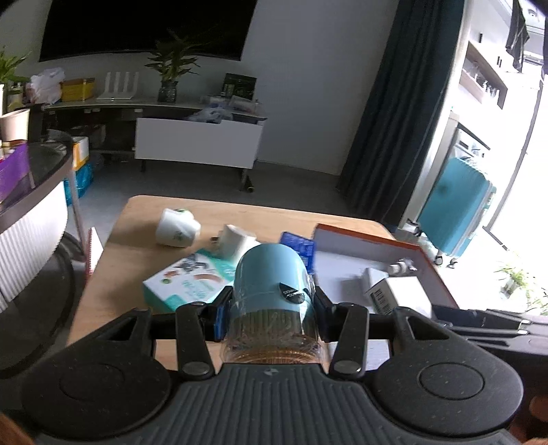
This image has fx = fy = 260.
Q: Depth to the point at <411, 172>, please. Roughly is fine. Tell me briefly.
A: Close to 1193 millimetres.
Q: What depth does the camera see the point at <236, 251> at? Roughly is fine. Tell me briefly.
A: Approximately 309 millimetres.
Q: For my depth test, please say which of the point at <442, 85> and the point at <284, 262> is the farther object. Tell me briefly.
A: The point at <442, 85> is more distant.
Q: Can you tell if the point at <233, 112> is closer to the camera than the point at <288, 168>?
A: yes
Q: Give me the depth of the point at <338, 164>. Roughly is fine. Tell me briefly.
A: It's 1748 millimetres away.
